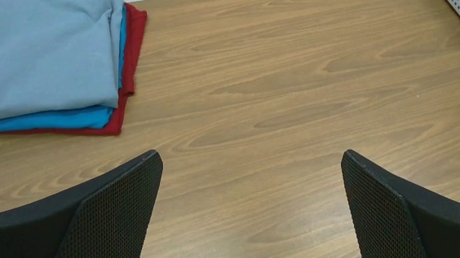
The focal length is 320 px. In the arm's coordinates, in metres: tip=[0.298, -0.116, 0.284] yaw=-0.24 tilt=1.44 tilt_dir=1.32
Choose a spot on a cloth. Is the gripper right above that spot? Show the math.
Cloth: pixel (59, 36)
Where the gripper would land: (242, 254)
Error right in the image ≈ -0.270 m
Error up in the image ≈ 0.274 m
Image right, in the arm's axes = (cos(yaw), sin(yaw)) = (cos(-0.24), sin(-0.24)) = (0.971, -0.238)
Image up, in the arm's axes = (-sin(yaw), cos(yaw)) = (0.238, 0.971)
Move = error right × image right + error up × image up = -0.270 × (0.971, -0.238) + 0.274 × (0.238, 0.971) = (-0.197, 0.330) m
Target = tip + move = (0.298, -0.116) + (-0.197, 0.330) = (0.101, 0.214) m
Length of the move = √((-0.197)² + 0.330²) = 0.384 m
Lined up (within 0.02 m)? 0.384 ≥ 0.02, so no
